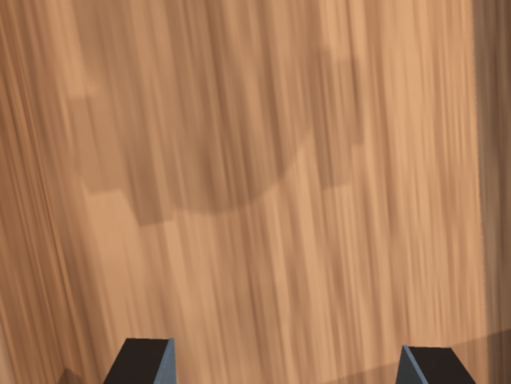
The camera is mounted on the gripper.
remaining stroke from the gripper tips to the bin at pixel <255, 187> - 6.9 centimeters
remaining stroke from the gripper tips to the spot at pixel <332, 322> - 6.4 centimeters
remaining stroke from the gripper tips to the spot at pixel <509, 139> - 10.6 centimeters
remaining stroke from the gripper tips to the spot at pixel <73, 306> - 3.8 centimeters
Hand cam up/down from the gripper's centerline for the bin - up
required lateral move for the bin - left
